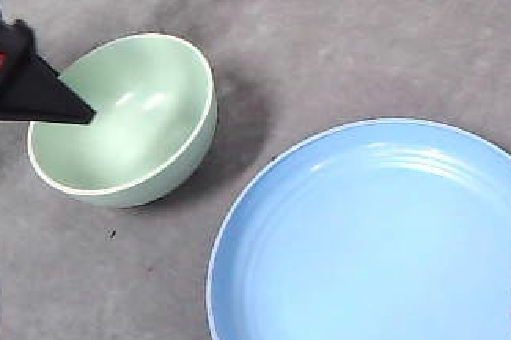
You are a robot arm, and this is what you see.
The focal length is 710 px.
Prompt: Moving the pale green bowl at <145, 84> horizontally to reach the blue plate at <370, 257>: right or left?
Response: Right.

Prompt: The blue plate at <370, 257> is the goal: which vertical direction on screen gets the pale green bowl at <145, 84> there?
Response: Down.

